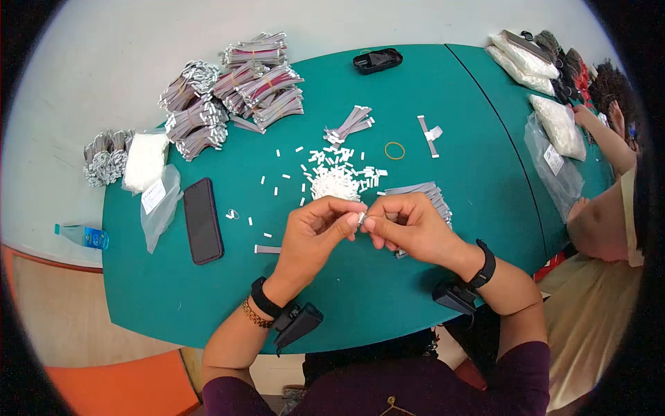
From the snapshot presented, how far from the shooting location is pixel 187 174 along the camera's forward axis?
1.289 ft

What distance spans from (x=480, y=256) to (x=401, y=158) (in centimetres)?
20.4

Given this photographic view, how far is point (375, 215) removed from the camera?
234 millimetres

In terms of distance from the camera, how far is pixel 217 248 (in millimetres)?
335

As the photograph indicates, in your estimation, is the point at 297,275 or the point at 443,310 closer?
the point at 297,275

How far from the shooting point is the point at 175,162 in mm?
418

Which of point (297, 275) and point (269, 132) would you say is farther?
point (269, 132)

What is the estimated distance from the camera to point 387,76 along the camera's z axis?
0.38 m

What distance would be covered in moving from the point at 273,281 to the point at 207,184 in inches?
10.01

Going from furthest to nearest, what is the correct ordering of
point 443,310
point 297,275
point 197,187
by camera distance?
point 197,187 > point 443,310 > point 297,275

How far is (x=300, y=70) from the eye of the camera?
1.404 ft

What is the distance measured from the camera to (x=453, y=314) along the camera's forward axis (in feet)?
0.84

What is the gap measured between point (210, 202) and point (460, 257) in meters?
0.41

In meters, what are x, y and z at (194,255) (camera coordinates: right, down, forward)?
(-0.248, 0.100, 0.340)

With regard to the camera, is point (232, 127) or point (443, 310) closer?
point (443, 310)

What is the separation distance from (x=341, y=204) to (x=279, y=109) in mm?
240

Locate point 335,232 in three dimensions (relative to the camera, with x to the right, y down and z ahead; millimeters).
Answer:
(11, 32, 227)

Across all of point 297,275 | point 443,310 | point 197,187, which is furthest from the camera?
point 197,187

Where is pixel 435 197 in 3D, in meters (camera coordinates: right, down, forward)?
(0.170, -0.008, 0.295)

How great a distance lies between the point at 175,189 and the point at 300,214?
0.25 meters

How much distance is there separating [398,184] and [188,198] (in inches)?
15.74

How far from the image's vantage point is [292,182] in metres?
0.35

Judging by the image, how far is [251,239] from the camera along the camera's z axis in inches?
13.32
